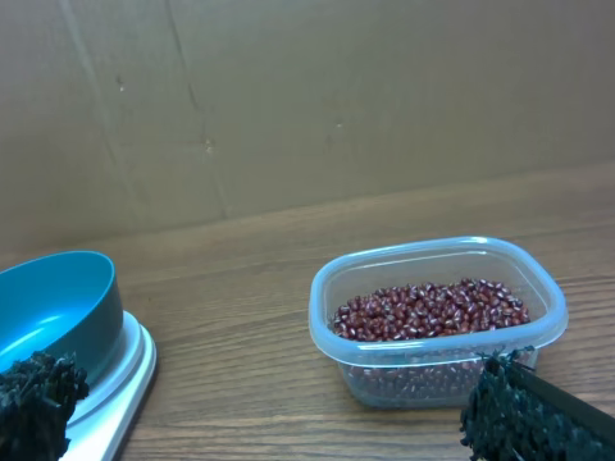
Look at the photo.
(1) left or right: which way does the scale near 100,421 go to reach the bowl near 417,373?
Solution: right
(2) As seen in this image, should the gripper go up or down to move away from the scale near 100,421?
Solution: up
